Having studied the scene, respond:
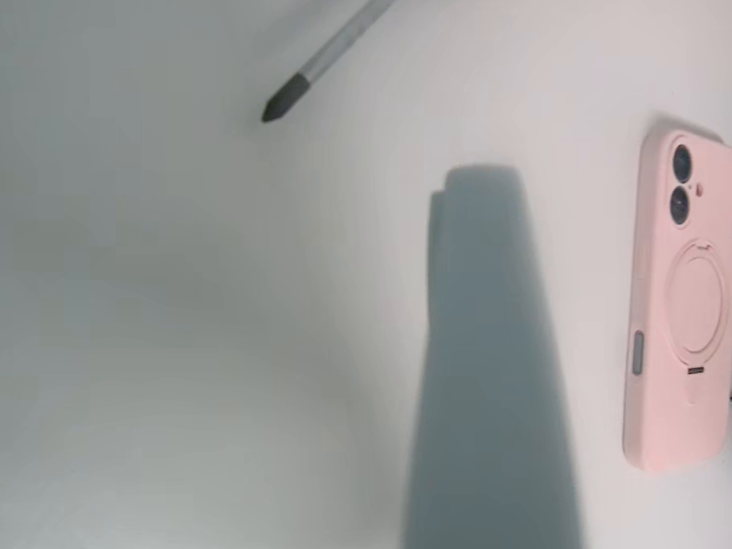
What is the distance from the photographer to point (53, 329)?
0.447 ft

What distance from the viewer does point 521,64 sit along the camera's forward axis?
19.3cm

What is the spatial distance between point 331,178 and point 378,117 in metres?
0.024

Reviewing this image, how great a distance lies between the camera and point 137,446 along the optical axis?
14.4 centimetres

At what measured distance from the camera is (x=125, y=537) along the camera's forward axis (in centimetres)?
14.4

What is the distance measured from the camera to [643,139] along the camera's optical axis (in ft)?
0.744

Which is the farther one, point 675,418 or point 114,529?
point 675,418

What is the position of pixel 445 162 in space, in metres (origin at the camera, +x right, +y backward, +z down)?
(0.028, -0.180, -0.035)

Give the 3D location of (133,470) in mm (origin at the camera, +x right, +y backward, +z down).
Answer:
(-54, -144, 45)

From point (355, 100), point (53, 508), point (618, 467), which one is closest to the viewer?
point (53, 508)

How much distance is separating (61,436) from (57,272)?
0.114 ft

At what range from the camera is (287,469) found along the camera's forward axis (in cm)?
16.0

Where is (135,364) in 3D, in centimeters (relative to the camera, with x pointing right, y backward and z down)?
(-5.3, -14.3, 2.0)

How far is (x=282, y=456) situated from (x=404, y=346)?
4.7 cm

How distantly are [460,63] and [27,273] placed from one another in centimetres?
13.2

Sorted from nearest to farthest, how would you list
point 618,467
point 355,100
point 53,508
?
1. point 53,508
2. point 355,100
3. point 618,467

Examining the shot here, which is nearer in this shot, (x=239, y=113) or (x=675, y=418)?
(x=239, y=113)

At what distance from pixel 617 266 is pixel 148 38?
186mm

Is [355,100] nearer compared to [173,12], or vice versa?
[173,12]

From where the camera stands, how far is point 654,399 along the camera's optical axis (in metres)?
0.224

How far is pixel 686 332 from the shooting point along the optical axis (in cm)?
23.4

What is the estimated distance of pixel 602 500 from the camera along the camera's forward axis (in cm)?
22.3

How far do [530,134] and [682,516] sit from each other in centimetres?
20.5
